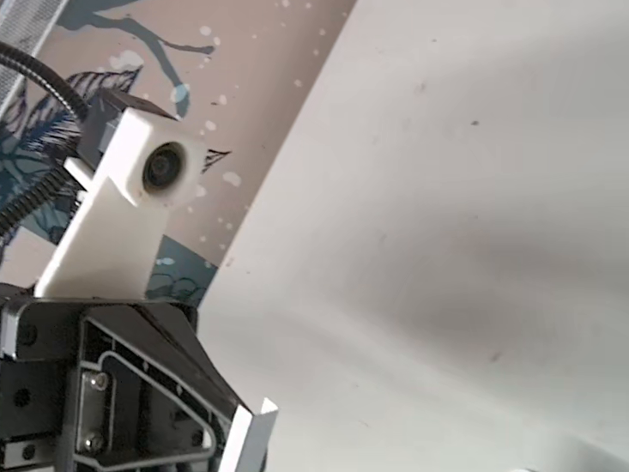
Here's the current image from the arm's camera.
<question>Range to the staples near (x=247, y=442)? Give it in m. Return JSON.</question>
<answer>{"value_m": 0.171}</answer>
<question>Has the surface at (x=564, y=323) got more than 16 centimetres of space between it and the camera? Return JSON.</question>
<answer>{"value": true}</answer>
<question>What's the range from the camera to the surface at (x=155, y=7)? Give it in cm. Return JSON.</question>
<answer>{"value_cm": 73.7}</answer>
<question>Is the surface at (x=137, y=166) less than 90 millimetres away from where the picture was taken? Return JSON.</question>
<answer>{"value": false}</answer>
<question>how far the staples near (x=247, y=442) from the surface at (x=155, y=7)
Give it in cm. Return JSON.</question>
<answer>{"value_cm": 68.8}</answer>
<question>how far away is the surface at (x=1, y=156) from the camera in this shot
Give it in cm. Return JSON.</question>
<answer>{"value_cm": 65.2}</answer>
